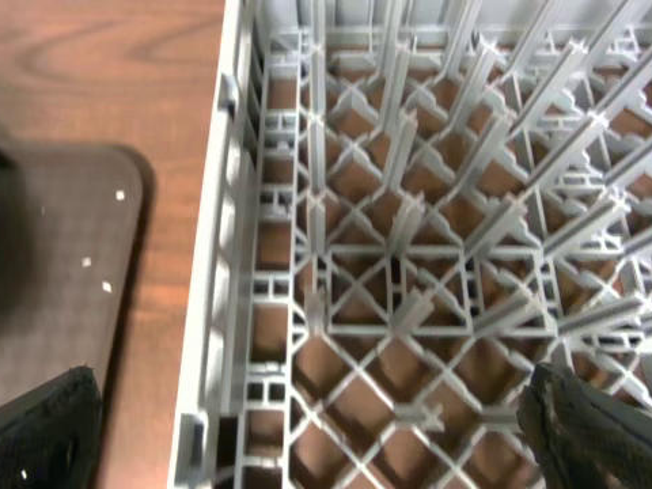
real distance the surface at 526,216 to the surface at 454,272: 7 cm
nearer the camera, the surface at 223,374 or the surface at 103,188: the surface at 223,374
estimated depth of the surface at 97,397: 9 cm
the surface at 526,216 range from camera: 32 cm
